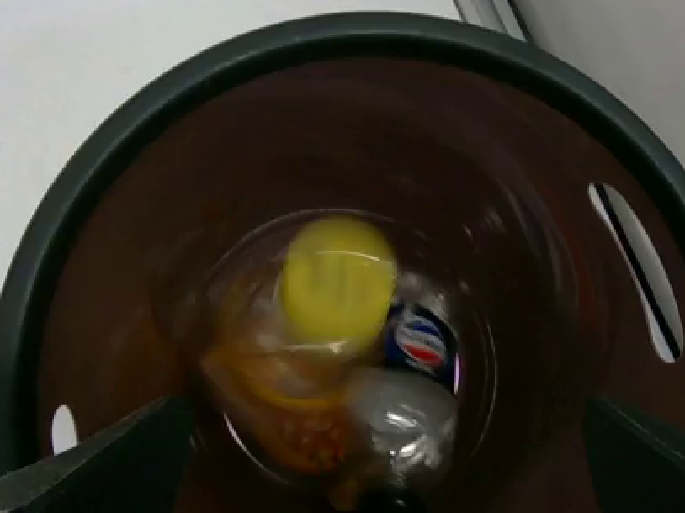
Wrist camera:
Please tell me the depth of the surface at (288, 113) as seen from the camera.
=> 21.2 centimetres
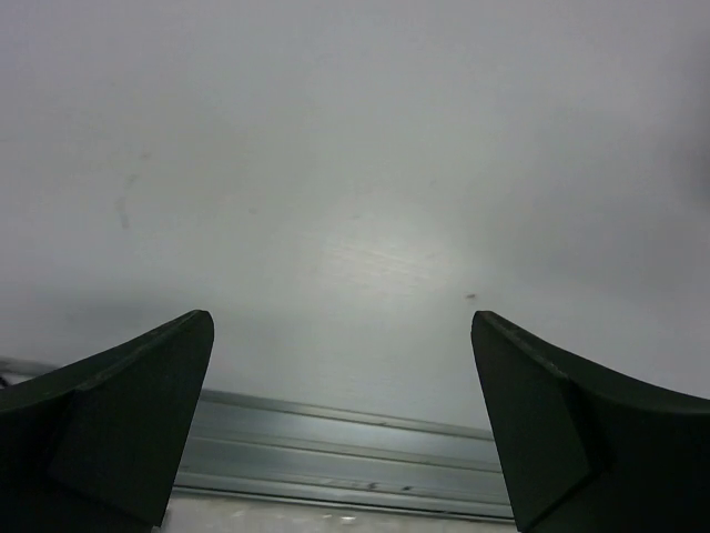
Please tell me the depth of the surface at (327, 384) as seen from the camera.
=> 36.0 centimetres
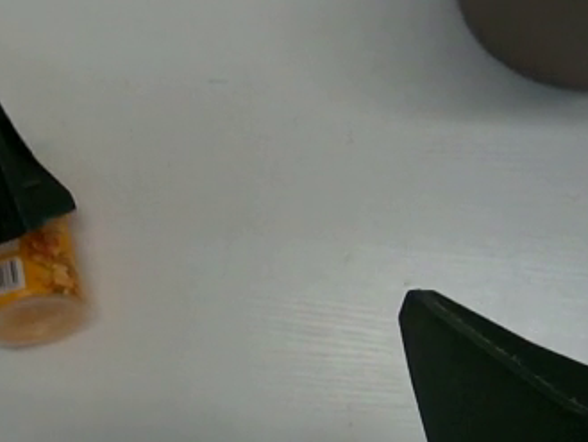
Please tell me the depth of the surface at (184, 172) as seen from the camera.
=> 45.1 centimetres
